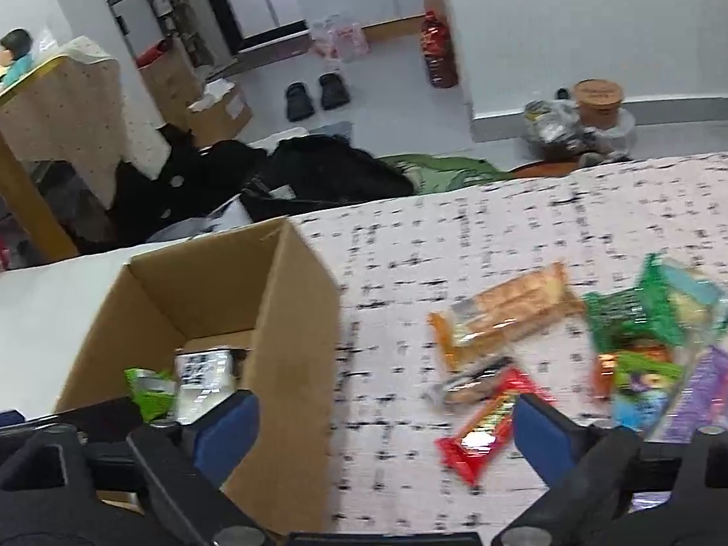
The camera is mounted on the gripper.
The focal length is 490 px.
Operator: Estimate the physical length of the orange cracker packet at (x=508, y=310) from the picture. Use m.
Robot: Tip to tip, the orange cracker packet at (x=508, y=310) measures about 0.098 m.
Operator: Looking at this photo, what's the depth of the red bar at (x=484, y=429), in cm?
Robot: The red bar at (x=484, y=429) sits 26.5 cm from the camera.
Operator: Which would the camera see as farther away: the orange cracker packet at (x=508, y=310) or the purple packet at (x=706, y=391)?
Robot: Checking the orange cracker packet at (x=508, y=310) against the purple packet at (x=706, y=391), the farther from the camera turns out to be the orange cracker packet.
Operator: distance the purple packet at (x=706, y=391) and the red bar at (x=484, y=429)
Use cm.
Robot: Straight-line distance, the purple packet at (x=706, y=391) to the red bar at (x=484, y=429): 12.6 cm.
